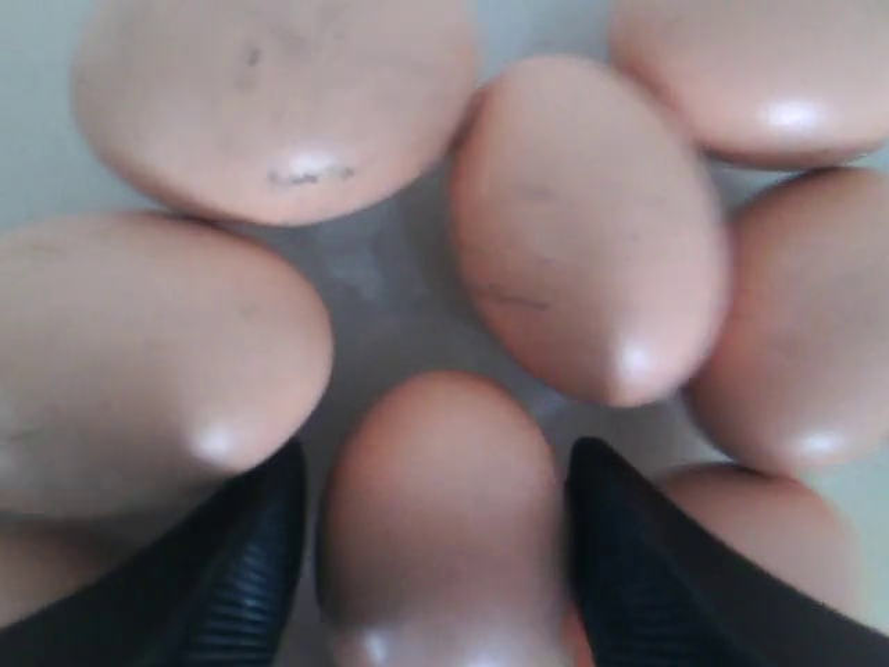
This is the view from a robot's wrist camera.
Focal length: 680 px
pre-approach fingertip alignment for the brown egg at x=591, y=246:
right by 2.1cm / up by 4.7cm
